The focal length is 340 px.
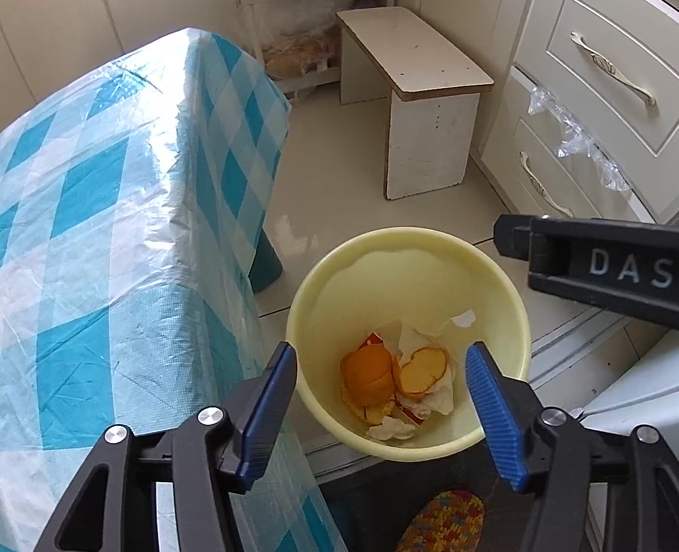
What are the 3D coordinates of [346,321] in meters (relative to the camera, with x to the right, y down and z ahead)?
(0.008, 0.055, 0.417)

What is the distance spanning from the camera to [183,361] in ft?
0.360

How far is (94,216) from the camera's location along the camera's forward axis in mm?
144

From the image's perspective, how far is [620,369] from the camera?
47.2 cm

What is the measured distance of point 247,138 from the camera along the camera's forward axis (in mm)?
375

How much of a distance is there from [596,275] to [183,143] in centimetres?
18.9

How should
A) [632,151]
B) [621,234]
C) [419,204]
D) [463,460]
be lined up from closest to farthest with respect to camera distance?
[621,234], [632,151], [463,460], [419,204]

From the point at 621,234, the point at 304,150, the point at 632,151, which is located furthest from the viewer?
the point at 304,150

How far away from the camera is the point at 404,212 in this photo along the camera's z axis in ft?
2.128

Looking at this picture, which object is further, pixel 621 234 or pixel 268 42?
pixel 268 42

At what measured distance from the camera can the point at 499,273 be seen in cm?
30.0

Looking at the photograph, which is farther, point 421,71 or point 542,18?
point 421,71

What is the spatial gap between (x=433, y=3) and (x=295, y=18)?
331mm

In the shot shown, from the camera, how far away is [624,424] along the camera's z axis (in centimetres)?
24.1

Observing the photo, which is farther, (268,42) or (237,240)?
(268,42)

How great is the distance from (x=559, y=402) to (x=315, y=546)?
1.591ft

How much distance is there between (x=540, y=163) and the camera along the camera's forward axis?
433mm

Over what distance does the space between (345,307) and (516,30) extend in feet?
1.545

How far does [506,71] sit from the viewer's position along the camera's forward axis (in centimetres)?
42.8

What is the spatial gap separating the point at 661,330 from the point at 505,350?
56.5cm

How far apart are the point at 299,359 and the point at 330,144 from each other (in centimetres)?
59.5

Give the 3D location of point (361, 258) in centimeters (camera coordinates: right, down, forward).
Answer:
(2.2, -1.8, 34.6)

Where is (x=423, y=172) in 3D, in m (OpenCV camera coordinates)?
(0.158, -0.197, 0.620)
